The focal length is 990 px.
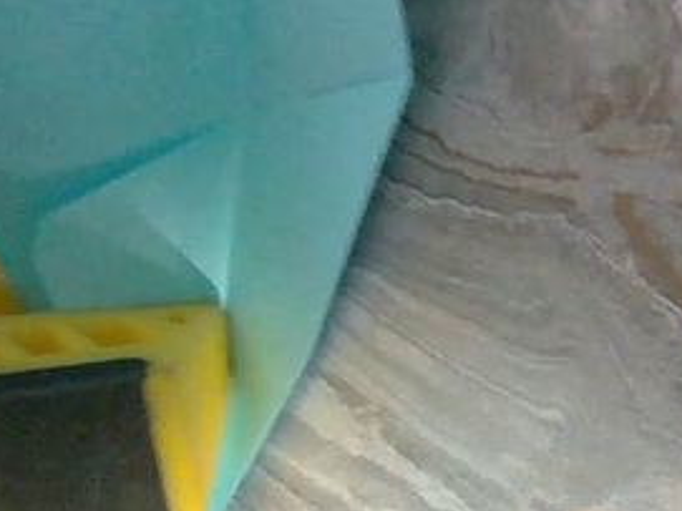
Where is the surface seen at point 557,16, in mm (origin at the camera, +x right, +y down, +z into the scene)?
(27, -30, 121)

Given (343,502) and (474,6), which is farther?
(343,502)

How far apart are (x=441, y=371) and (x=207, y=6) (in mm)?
66

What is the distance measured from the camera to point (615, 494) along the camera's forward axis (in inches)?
4.99

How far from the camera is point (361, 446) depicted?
164 mm

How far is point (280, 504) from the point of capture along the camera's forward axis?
18.4 cm

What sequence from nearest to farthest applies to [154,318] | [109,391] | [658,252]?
[658,252] < [109,391] < [154,318]

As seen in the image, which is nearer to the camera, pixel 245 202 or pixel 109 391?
pixel 109 391

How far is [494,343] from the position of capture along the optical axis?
13.8 cm

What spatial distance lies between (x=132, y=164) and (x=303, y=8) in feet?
0.127

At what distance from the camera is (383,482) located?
0.530 ft

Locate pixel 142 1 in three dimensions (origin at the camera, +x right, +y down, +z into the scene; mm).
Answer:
(-29, -38, 151)

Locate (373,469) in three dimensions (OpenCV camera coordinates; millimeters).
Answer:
(6, 35, 163)

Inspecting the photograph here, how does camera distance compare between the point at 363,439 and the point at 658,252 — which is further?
the point at 363,439

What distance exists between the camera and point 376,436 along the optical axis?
0.529 feet

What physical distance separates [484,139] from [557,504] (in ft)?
0.168

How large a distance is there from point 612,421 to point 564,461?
0.011 m

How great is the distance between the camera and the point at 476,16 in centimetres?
13.1

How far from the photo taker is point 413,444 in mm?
155

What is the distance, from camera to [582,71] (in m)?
0.119

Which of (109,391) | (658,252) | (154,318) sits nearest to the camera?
(658,252)
